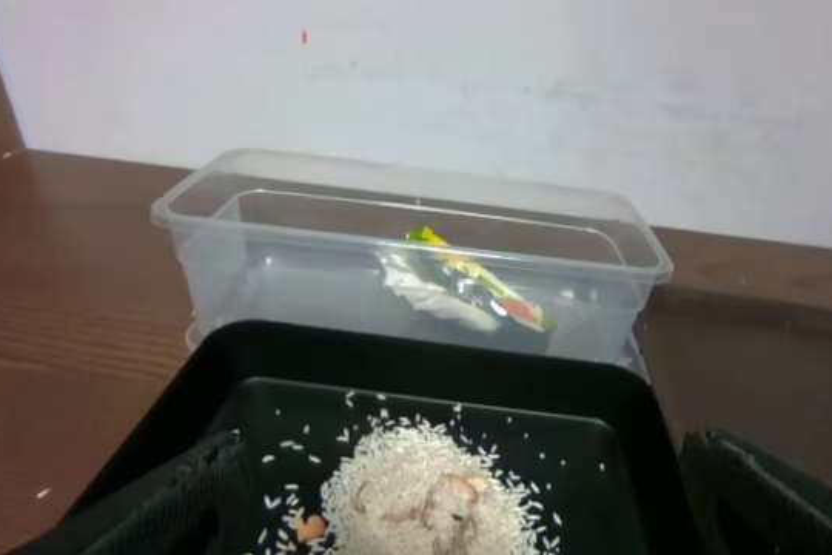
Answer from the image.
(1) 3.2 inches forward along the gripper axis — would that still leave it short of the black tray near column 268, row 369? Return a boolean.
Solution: true
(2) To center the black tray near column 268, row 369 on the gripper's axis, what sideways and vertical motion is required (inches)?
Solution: 5.0 inches left; 4.9 inches down
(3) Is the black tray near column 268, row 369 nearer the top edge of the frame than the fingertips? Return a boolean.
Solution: true
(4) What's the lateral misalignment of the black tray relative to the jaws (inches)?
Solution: 5.0 inches left
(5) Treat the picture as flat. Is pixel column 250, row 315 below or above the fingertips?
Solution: above
